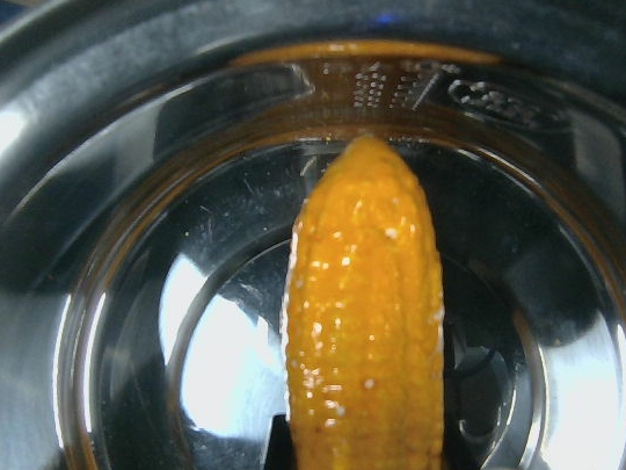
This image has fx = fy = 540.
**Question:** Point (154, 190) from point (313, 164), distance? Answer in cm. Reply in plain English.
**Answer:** They're about 5.1 cm apart.

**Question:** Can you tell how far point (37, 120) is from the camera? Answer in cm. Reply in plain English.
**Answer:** Maybe 11.0 cm.

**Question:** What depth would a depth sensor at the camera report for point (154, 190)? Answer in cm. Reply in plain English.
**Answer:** Roughly 15.7 cm.

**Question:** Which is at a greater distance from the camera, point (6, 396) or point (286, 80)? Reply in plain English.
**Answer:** Point (6, 396).

